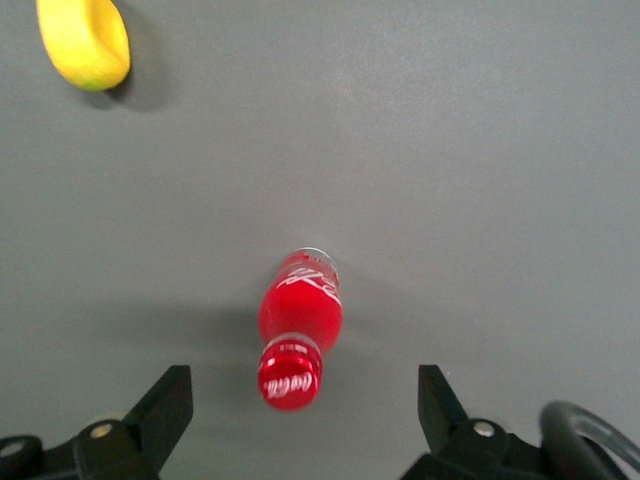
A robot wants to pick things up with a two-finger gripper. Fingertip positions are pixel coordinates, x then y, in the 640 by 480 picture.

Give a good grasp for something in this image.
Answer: [[242, 329], [346, 342]]

